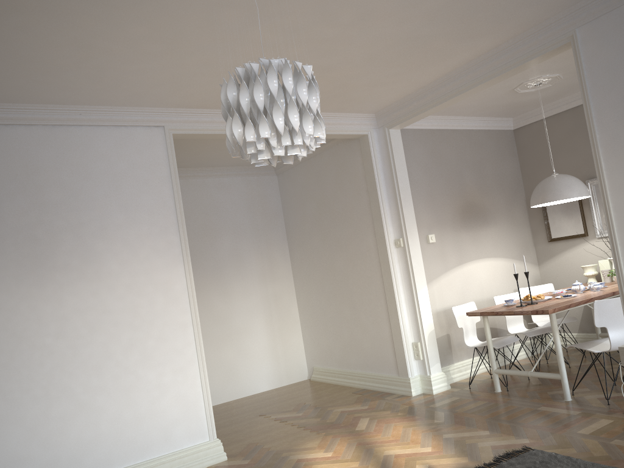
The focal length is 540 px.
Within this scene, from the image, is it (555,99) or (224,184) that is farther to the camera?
(224,184)

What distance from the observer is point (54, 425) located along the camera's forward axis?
3.65 meters

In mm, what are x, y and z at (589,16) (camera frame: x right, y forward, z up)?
(1822, 3547, 1482)

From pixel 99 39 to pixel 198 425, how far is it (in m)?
2.80

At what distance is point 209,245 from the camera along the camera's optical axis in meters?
6.49

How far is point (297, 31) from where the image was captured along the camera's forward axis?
130 inches

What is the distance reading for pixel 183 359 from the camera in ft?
13.6

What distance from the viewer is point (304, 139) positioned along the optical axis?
6.04ft

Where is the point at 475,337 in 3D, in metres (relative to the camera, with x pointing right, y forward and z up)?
(1.63, 5.40, -0.95)

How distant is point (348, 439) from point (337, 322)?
2113 millimetres

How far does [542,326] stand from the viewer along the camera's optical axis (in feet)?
18.8

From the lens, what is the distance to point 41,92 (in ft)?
11.8

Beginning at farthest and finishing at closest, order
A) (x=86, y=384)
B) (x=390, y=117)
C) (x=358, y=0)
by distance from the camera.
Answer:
(x=390, y=117), (x=86, y=384), (x=358, y=0)

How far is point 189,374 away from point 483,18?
10.8ft

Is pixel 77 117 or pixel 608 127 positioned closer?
pixel 608 127

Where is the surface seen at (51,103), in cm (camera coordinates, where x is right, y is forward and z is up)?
(-183, 380, 97)

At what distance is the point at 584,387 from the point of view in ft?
15.0

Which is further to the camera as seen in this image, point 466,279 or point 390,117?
point 466,279

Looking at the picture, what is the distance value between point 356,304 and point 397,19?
3.28 m

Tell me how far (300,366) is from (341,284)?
145 cm

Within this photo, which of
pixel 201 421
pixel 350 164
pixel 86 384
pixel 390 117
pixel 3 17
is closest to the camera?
pixel 3 17

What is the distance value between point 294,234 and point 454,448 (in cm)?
374

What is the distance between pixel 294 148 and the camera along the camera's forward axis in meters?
1.85
